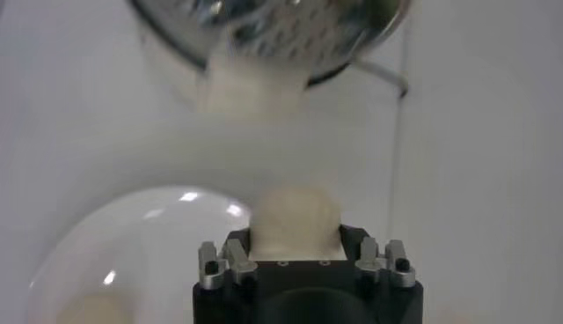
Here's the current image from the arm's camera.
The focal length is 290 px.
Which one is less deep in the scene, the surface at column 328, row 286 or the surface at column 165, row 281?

the surface at column 328, row 286

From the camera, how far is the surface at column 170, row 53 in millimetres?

approx. 318 mm

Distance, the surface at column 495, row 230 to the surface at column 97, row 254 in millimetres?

approx. 667 mm

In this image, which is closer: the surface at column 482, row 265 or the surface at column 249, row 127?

the surface at column 249, row 127

